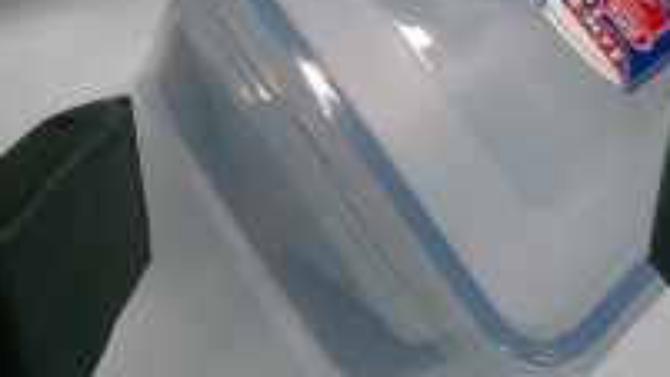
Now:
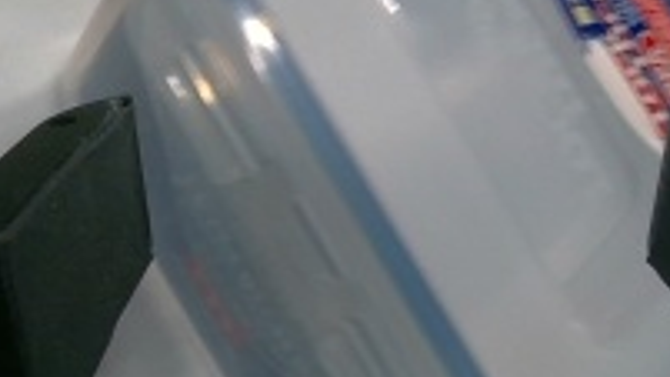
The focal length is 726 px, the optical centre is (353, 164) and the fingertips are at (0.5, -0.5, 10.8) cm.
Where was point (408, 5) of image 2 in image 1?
out of view
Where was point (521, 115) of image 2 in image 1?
[481, 54]
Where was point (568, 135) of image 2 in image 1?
[519, 69]
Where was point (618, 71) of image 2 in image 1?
[575, 20]
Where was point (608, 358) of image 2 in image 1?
[565, 232]
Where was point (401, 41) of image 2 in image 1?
[383, 15]
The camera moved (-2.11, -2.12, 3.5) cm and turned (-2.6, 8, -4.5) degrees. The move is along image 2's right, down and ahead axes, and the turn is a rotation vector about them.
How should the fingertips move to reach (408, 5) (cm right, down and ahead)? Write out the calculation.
In image 1: out of view, so can't triangulate
Estimated depth ≈ 11.4 cm
Right of the camera = (x - centre x) × depth / focal length = (408 - 353) × 11.4 / 726 = 0.9 cm
Down from the camera = (y - centre y) × depth / focal length = (5 - 164) × 11.4 / 726 = -2.5 cm
From the fingertips = (right, down, depth) - fingertips = (0.9, -2.5, 11.4) - (0.5, -0.5, 10.8) = (0.4, -2.0, 0.6) cm
Between the fingers? maybe
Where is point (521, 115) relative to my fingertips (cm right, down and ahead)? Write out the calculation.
In image 1: (481, 54)
Lens distortion: small
Without the rotation = (481, 54) rotated by (2.6, -8, 4.5) degrees = (388, 28)
Disparity in x = 388 - 521 = -133 px
Pixels from centre = 388 - 353 = 35 px
Depth = (focal length × move right - pixels from centre × move ahead) / disparity = (726 × (-2.11) - 35 × 3.5) / (-133) = (-1531.86 - 122.5) / (-133) = -1654.36 / (-133) = 12.4 cm
Right of the camera = (x - centre x) × depth / focal length = (521 - 353) × 12.4 / 726 = 2.9 cm
Down from the camera = (y - centre y) × depth / focal length = (115 - 164) × 12.4 / 726 = -0.8 cm
From the fingertips = (right, down, depth) - fingertips = (2.9, -0.8, 12.4) - (0.5, -0.5, 10.8) = (2.4, -0.3, 1.6) cm
Between the fingers? no
